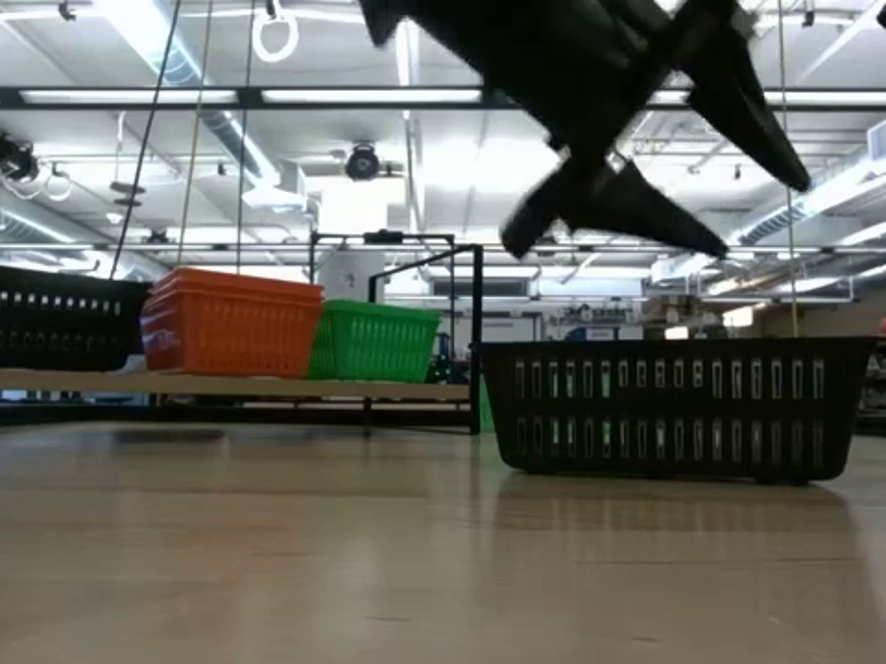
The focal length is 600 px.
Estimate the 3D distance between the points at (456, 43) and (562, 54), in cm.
5.4
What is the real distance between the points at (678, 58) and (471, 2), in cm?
9.3
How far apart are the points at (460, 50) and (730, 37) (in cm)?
12.1
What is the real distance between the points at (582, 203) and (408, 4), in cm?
12.8
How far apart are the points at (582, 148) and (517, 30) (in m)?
0.062
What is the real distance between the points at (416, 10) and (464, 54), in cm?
3.1
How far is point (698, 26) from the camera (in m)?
0.244
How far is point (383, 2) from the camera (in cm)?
28.1
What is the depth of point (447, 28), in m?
0.284
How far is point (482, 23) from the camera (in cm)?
27.1
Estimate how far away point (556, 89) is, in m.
0.270
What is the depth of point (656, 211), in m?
0.297
